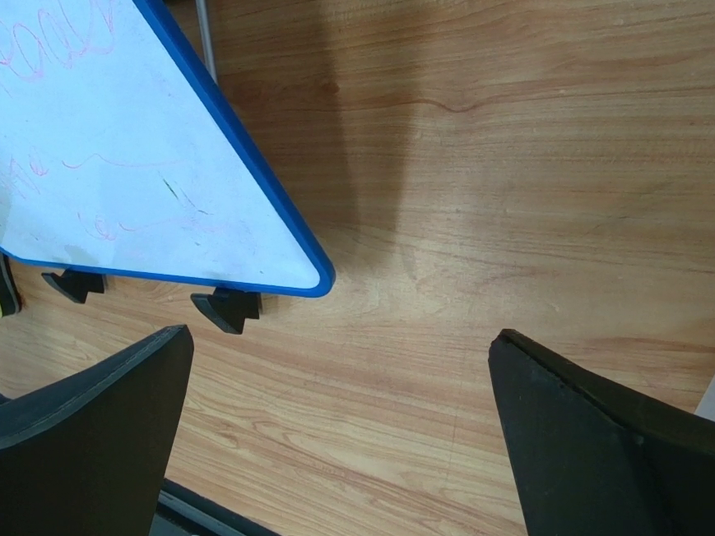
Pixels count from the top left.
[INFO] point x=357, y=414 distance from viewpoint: 26.9 centimeters
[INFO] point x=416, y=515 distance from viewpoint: 26.3 centimeters
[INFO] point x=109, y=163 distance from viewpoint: 21.5 centimeters
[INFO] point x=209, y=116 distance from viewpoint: 16.7 centimeters
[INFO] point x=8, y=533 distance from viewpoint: 6.8 centimeters
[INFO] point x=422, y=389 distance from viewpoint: 24.3 centimeters
